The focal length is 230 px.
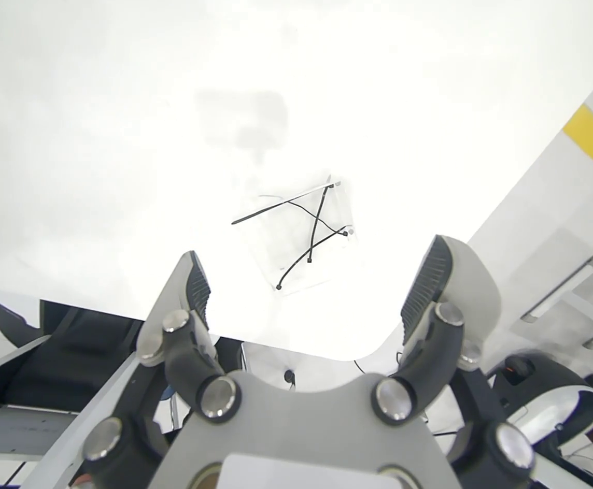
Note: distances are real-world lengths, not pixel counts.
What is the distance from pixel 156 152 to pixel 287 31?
13.7 cm

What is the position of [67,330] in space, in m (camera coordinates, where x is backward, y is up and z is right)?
(-0.612, -0.208, -0.560)

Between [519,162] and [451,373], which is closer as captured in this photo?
[451,373]

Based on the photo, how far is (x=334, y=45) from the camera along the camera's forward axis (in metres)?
0.163

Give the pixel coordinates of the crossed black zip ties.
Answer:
(312, 239)

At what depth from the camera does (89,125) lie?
0.183m

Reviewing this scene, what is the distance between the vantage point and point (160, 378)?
83 mm

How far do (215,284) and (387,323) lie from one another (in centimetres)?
22.9

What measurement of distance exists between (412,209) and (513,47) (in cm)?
14.6

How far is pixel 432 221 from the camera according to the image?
0.240 meters

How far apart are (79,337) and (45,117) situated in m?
0.647

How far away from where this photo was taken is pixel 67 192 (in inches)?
8.17

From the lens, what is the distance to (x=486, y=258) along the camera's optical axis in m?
1.082

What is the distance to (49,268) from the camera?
242 mm

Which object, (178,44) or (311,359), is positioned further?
(311,359)

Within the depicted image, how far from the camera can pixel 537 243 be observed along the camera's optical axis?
3.417ft

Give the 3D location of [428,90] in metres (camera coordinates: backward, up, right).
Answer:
(-0.179, 0.128, 0.110)

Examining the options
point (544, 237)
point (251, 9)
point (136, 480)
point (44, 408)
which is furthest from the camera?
point (544, 237)
